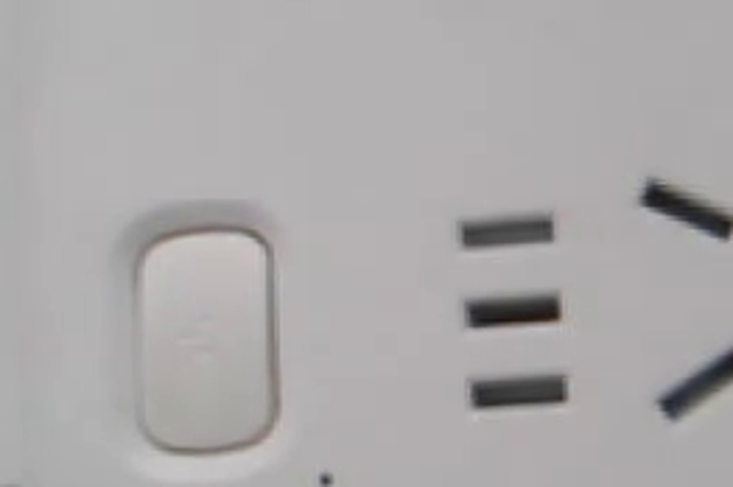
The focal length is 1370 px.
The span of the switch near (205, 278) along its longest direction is 17 mm.
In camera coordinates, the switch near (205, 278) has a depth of 106 mm.
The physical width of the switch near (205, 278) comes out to 10 mm.
